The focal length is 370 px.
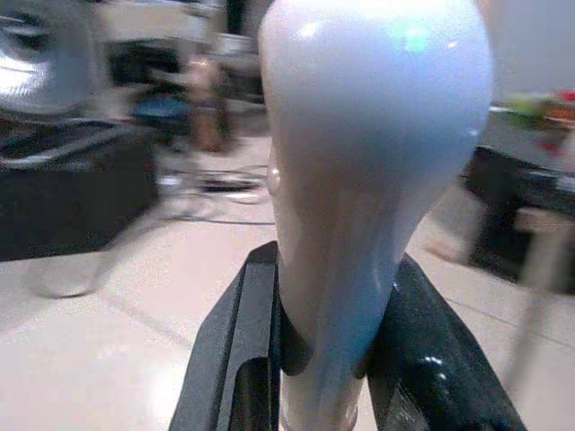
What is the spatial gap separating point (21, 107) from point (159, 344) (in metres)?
0.67

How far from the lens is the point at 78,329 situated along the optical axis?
0.87 metres

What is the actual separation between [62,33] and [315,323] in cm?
119.2

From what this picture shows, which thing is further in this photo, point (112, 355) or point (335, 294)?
point (112, 355)

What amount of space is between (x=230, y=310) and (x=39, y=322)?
1036mm

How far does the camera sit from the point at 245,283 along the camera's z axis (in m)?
0.07

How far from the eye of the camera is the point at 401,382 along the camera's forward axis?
0.186ft

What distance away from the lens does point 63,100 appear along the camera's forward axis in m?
0.97

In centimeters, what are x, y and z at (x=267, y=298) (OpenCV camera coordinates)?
(-0.4, 1.5, 6.5)

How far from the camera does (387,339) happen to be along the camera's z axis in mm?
61

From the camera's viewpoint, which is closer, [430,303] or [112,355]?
[430,303]

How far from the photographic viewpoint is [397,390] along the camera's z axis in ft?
0.19

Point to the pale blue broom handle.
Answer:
[368,180]

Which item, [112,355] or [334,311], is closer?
[334,311]

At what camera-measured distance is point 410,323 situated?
6.0cm

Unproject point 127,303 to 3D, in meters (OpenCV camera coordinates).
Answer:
(-0.419, 0.228, 0.935)

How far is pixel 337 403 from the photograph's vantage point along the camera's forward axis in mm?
80
